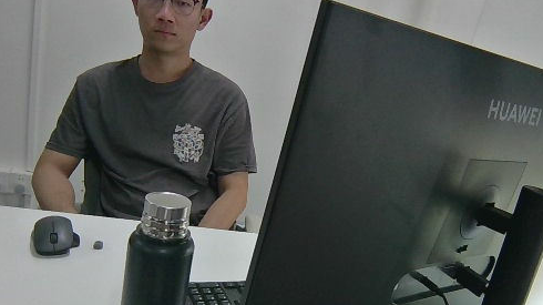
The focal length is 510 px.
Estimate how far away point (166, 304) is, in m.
0.566
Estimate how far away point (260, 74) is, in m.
2.197
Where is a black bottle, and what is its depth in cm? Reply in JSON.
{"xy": [160, 246], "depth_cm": 54.1}
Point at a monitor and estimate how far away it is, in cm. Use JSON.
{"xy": [417, 129], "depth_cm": 43.8}
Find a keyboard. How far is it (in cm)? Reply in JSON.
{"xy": [212, 302], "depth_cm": 76.7}
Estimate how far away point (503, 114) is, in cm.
50.7
